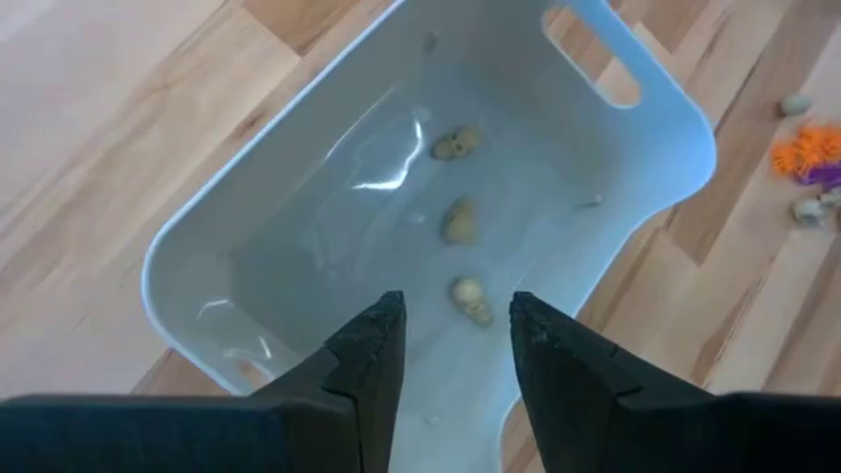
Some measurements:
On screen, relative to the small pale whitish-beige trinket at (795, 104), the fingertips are lower.
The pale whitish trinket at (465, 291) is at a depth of 226 millimeters.
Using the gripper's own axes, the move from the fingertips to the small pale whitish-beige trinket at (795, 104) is 260 millimeters right, 44 millimeters up and 226 millimeters forward.
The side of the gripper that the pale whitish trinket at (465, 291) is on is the right.
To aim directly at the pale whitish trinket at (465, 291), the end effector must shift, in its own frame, down.
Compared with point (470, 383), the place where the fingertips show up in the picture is higher.
